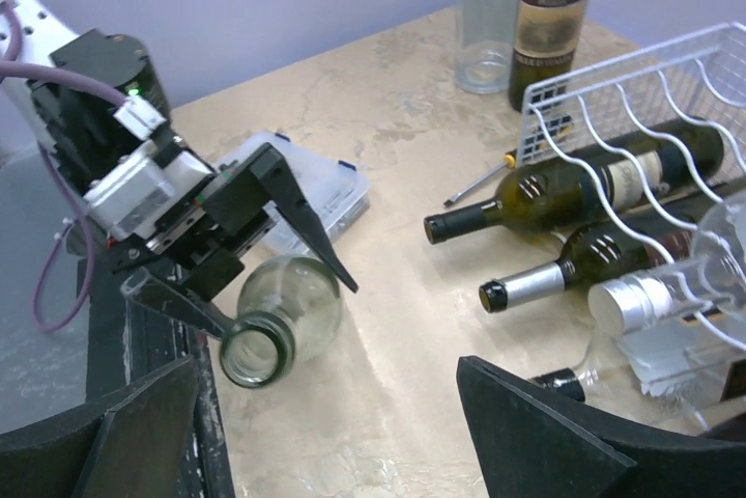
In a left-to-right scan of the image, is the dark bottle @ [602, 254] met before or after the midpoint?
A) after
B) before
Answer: A
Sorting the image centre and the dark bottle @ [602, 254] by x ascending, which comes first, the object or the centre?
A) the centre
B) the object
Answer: A
